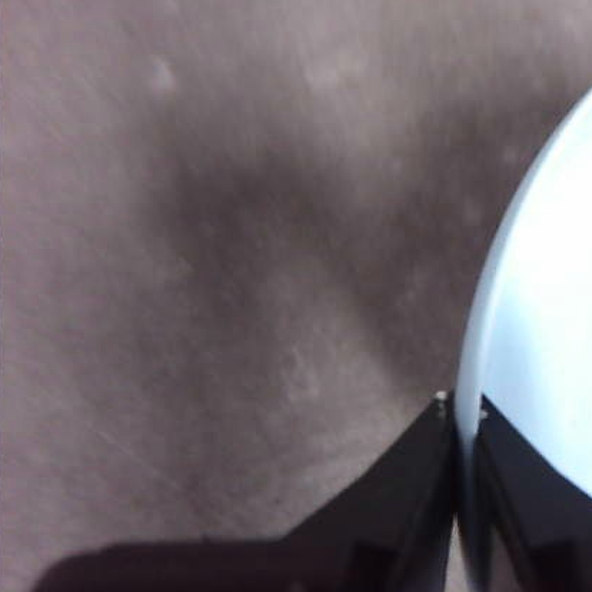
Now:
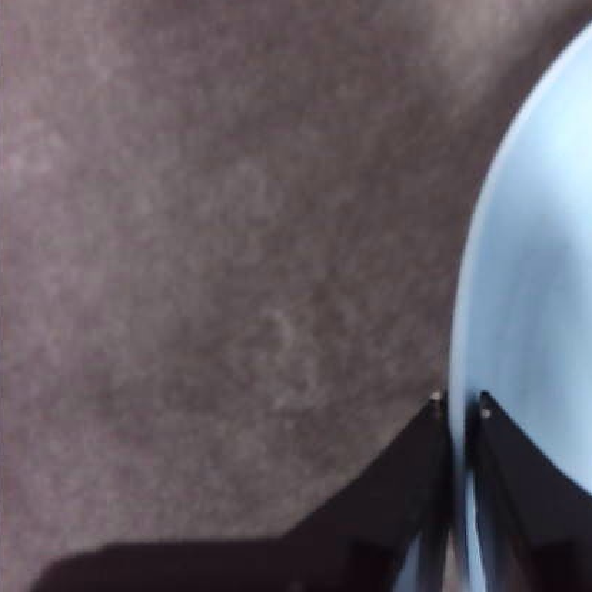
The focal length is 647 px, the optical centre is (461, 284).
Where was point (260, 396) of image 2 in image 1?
[278, 394]
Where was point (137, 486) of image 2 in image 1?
[205, 444]
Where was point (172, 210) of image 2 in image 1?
[236, 295]
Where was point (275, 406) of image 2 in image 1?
[286, 400]
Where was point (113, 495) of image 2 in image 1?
[190, 449]
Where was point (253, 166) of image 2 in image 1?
[281, 273]
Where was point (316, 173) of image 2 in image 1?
[315, 277]
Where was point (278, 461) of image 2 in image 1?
[286, 430]
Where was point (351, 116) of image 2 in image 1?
[334, 250]
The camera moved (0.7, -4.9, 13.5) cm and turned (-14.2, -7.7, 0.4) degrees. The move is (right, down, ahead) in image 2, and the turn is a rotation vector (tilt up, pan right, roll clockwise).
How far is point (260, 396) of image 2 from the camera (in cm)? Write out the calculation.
Same point in image 1: (278, 394)
Lens distortion: small
Corrected for the turn = (278, 394) rotated by (14.2, 7.7, -0.4) degrees = (371, 232)
Disparity in y = 232 − 396 = -164 px
Pixels from centre = 232 − 284 = -52 px
Depth = (focal length × move down − pixels from centre × move ahead) ÷ disparity = (647 × (-4.9) − (-52) × 13.5) ÷ (-164) = (-3170.3 − (-702)) ÷ (-164) = -2468.3 ÷ (-164) = 15.1 cm
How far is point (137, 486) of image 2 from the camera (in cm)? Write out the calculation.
Same point in image 1: (205, 444)
Lens distortion: small
Corrected for the turn = (205, 444) rotated by (14.2, 7.7, -0.4) degrees = (308, 279)
Disparity in y = 279 − 486 = -207 px
Pixels from centre = 279 − 284 = -5 px
Depth = (focal length × move down − pixels from centre × move ahead) ÷ disparity = (647 × (-4.9) − (-5) × 13.5) ÷ (-207) = (-3170.3 − (-67.5)) ÷ (-207) = -3102.8 ÷ (-207) = 15.0 cm
